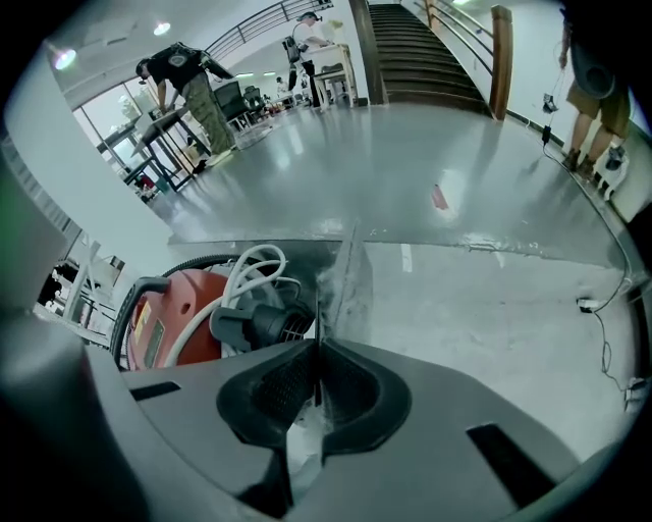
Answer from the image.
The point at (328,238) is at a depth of 31 centimetres.
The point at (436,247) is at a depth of 24 centimetres.
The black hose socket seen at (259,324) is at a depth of 13 centimetres.
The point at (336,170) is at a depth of 45 centimetres.
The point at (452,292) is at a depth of 19 centimetres.
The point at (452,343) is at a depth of 16 centimetres.
